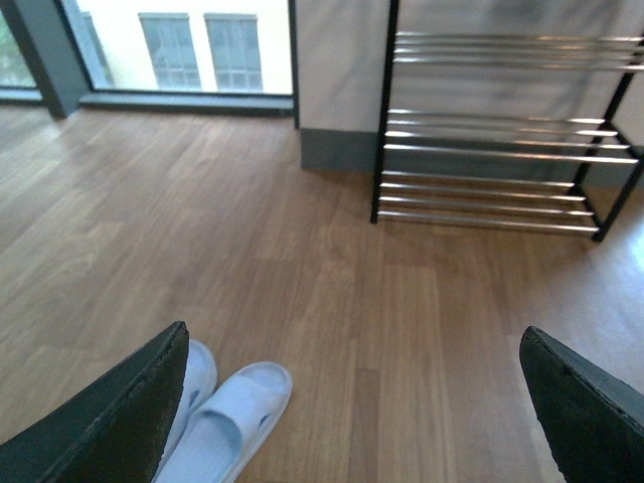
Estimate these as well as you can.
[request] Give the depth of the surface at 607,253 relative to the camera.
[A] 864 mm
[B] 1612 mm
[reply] [A]
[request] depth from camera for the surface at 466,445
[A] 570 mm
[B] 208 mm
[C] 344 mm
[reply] [A]
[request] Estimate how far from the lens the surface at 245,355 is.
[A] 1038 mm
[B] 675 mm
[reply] [B]
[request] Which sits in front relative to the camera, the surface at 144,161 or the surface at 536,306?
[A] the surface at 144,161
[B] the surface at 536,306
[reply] [B]
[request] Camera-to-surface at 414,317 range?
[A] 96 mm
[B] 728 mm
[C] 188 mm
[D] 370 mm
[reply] [B]
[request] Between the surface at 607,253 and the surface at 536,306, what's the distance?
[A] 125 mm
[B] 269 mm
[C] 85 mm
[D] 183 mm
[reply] [B]
